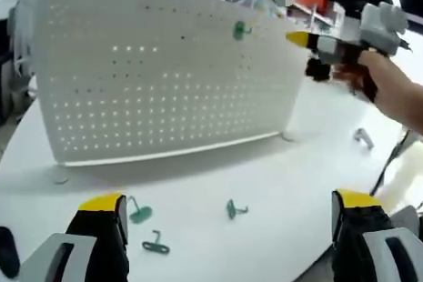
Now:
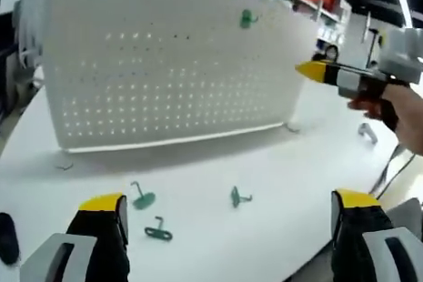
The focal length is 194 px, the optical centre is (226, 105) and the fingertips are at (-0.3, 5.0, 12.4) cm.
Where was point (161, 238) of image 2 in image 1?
[158, 252]
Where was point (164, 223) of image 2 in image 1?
[161, 237]
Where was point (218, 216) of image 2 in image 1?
[215, 228]
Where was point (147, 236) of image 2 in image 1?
[145, 250]
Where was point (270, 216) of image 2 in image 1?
[267, 226]
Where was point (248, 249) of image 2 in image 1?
[245, 260]
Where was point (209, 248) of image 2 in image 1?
[206, 260]
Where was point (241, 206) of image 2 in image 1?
[237, 218]
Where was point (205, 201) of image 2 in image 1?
[201, 214]
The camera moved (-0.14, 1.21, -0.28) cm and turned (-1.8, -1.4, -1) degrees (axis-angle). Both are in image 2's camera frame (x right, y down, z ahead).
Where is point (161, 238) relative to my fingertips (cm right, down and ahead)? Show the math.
In image 1: (158, 252)
Lens distortion: too large to triangulate
Estimated depth ≈ 23.4 cm
Right of the camera ≈ -10.1 cm
Down from the camera ≈ 20.6 cm
From the fingertips = (right, down, depth) − fingertips = (-10.1, 20.6, 23.4) − (-0.3, 5.0, 12.4) = (-9.8, 15.6, 11.0) cm
Between the fingers? no
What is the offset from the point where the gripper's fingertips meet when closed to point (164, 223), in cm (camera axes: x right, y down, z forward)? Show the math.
In image 1: (161, 237)
Lens distortion: too large to triangulate
Estimated depth ≈ 26.3 cm
Right of the camera ≈ -10.2 cm
Down from the camera ≈ 19.3 cm
From the fingertips = (right, down, depth) − fingertips = (-10.2, 19.3, 26.3) − (-0.3, 5.0, 12.4) = (-9.9, 14.3, 13.9) cm
Between the fingers? no
